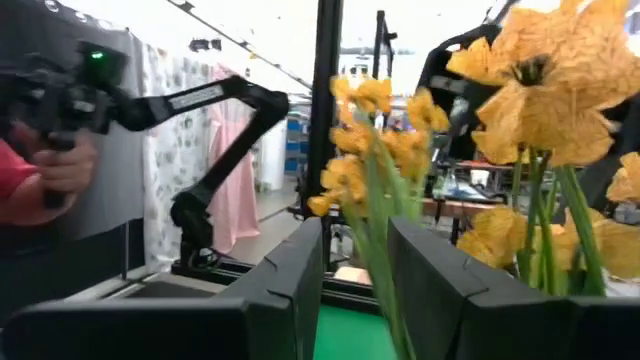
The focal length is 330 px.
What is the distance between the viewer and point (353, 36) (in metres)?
3.87

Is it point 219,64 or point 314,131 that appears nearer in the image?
point 314,131

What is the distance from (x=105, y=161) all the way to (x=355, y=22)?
10.077ft

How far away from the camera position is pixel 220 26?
342.2 cm

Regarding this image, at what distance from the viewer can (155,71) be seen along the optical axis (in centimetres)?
233.9

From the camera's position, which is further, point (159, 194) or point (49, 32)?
point (159, 194)

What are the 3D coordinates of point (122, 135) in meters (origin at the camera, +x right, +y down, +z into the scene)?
(-1.288, -0.284, 2.111)

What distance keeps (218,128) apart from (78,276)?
1535mm

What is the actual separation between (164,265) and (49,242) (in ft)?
2.64

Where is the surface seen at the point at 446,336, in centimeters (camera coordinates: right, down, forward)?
(2.7, 3.3, 6.8)

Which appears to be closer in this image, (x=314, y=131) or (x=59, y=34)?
(x=314, y=131)

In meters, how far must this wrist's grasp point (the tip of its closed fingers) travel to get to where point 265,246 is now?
3.20

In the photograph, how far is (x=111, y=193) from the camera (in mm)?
2079

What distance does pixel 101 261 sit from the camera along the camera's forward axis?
2103 mm

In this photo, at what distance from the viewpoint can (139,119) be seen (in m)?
0.54

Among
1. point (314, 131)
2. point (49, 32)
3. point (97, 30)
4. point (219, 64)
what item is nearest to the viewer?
point (314, 131)

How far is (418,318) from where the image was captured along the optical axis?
0.08 m

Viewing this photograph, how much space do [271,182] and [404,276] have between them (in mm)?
5120

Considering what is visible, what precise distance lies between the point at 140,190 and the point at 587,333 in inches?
102.69

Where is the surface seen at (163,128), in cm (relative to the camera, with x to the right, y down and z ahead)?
(-116.6, -37.7, 242.2)

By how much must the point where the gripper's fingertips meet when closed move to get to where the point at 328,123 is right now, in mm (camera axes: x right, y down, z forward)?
(4, -105, 402)

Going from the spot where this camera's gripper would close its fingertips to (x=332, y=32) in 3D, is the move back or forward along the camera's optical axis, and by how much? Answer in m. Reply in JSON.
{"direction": "forward", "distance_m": 0.387}

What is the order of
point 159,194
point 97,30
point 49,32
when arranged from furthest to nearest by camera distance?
point 159,194, point 97,30, point 49,32

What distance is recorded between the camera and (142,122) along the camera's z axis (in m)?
0.55

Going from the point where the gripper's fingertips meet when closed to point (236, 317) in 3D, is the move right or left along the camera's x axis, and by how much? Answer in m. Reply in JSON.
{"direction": "left", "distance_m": 0.019}

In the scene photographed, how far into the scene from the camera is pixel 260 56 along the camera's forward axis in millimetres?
3920

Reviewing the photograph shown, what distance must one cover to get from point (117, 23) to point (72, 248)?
1410 mm
